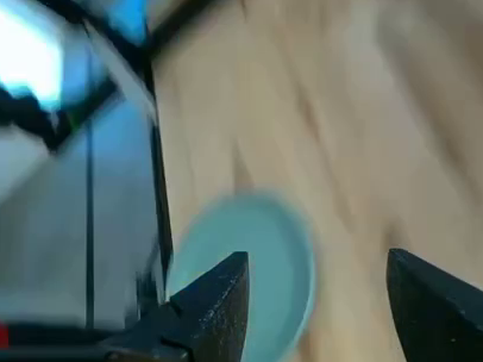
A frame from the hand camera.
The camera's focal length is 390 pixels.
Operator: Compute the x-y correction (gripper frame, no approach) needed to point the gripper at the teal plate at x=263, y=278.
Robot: Left by 3.0 cm, down by 14.7 cm
